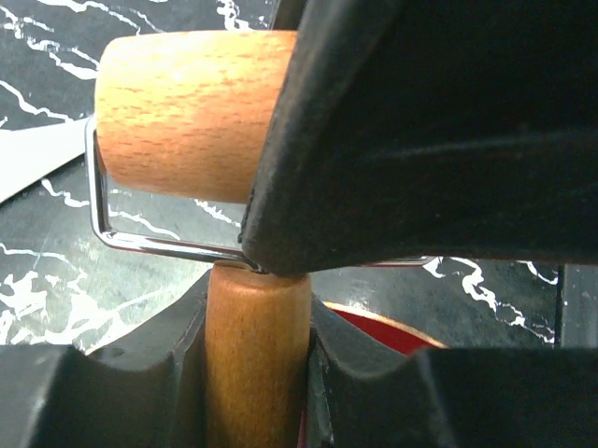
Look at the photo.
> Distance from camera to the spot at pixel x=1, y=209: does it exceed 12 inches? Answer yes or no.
No
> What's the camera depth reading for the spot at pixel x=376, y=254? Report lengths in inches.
2.6 inches
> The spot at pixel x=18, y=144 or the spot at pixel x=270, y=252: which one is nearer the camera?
The spot at pixel x=270, y=252
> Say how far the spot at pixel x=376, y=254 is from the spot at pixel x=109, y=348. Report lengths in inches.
2.0 inches
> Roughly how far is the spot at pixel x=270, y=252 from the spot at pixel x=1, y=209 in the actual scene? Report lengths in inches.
8.5 inches
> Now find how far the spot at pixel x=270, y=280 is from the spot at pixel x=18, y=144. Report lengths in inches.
9.0 inches
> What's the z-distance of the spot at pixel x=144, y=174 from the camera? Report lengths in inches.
2.5 inches
